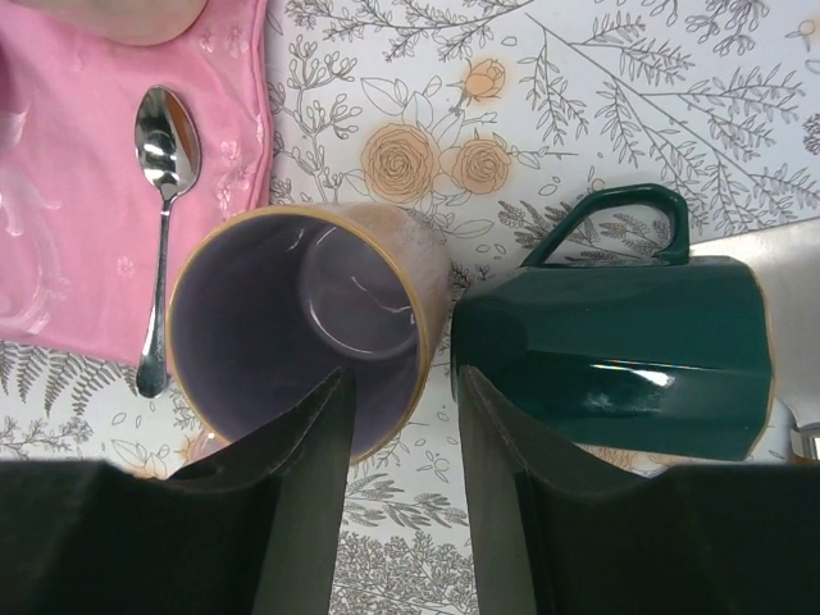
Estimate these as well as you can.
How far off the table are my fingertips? 11.9 centimeters
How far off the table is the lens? 25.8 centimeters
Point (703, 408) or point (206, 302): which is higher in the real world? point (206, 302)
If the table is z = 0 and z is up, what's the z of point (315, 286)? 2.3 centimeters
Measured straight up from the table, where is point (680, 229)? 2.3 centimeters
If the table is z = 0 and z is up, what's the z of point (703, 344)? 7.8 centimeters
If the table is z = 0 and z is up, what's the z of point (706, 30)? 0.0 centimeters
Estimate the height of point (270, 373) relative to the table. 7.9 centimeters
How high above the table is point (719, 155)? 0.0 centimeters
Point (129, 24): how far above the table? 3.6 centimeters
